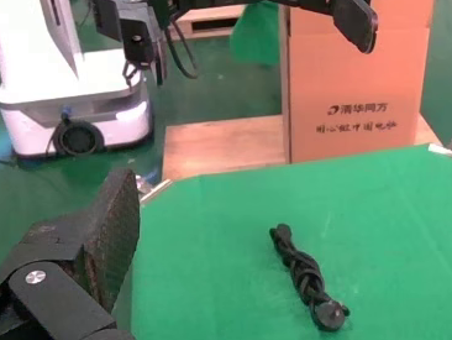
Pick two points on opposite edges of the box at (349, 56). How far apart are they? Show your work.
Actual size ≈ 41.3 cm
Edges: (280, 59), (426, 53)
Apparent size = √((426 − 280)² + (59 − 53)²) = 146 px
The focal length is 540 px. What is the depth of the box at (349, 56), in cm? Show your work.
Distance = focal length × actual size / apparent size = 540 × 41.3 / 146 = 152.8 cm
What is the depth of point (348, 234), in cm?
79.9
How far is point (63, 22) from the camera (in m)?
2.03
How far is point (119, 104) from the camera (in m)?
2.22
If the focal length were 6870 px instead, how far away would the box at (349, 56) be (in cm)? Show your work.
Distance = focal length × actual size / apparent size = 6870 × 41.3 / 146 = 1943.4 cm
